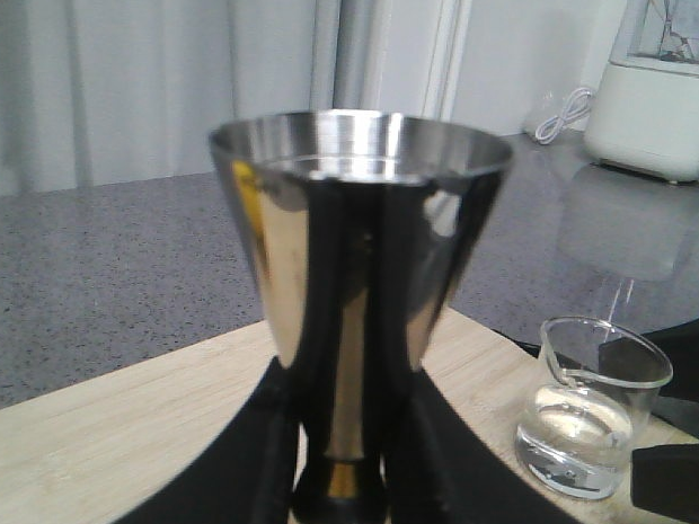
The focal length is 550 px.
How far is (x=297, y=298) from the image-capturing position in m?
0.076

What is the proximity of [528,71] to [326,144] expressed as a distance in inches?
42.70

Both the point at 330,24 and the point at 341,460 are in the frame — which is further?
the point at 330,24

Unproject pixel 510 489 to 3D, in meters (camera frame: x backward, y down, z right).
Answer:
(-0.074, 0.029, 0.021)

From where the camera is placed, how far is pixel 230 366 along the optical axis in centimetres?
29.1

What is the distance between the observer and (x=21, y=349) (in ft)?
1.018

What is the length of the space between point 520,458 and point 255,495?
0.216 m

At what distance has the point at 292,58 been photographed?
0.682 metres

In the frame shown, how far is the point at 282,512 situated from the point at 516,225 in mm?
581

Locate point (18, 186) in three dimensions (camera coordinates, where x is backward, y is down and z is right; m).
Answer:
(-0.522, -0.071, -0.310)

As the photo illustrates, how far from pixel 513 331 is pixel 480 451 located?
330mm

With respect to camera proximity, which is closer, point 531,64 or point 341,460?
point 341,460

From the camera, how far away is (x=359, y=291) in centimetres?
7.2

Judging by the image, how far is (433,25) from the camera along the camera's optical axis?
83.7cm

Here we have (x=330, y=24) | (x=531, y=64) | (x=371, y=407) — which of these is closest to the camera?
(x=371, y=407)

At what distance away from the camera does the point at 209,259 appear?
44.2 centimetres

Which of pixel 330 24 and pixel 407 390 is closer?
pixel 407 390

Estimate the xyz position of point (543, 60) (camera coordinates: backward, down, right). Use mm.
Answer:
(-1095, -400, 385)

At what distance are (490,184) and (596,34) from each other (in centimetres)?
130.4

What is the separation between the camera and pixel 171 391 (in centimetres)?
26.8

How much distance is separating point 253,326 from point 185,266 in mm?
126

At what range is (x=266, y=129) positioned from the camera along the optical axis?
99 mm

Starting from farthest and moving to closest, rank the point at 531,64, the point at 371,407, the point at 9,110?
the point at 531,64, the point at 9,110, the point at 371,407
